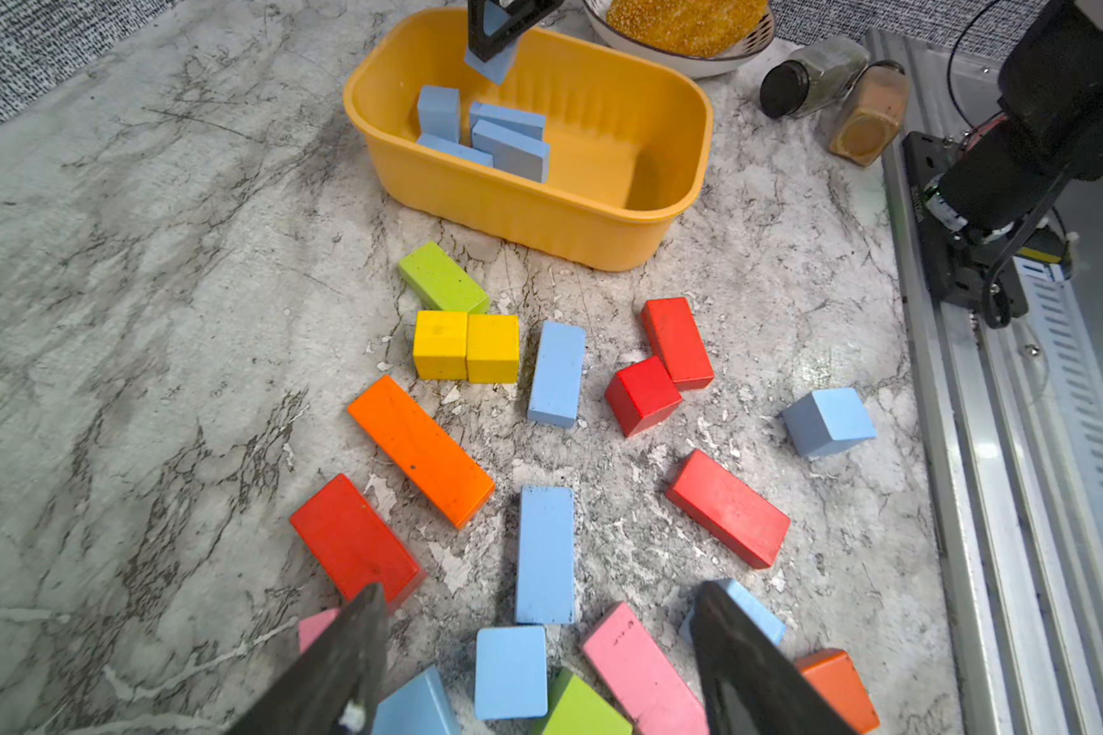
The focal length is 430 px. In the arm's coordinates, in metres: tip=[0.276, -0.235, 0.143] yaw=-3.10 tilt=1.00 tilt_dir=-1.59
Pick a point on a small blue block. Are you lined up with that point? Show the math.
Small blue block: pixel (509, 673)
Going straight down, the gripper lands at: (508, 613)
Error right in the picture: about 0.000 m
Error up in the picture: about -0.021 m
Picture right, in the arm's axes = (cos(yaw), sin(yaw)) = (cos(-3.10), sin(-3.10)) = (-0.999, -0.042)
Picture up, in the arm's axes = (-sin(yaw), cos(yaw)) = (0.042, -0.999)
Move = error right * picture right + error up * picture up = 0.000 * (-0.999, -0.042) + (-0.021) * (0.042, -0.999) = (-0.001, 0.021) m
Target = tip + move = (0.276, -0.235) + (-0.001, 0.021) = (0.275, -0.214) m
Distance to move = sqrt((-0.001)^2 + 0.021^2) = 0.021 m
Lined up (within 0.02 m)? 0.021 >= 0.02, so no
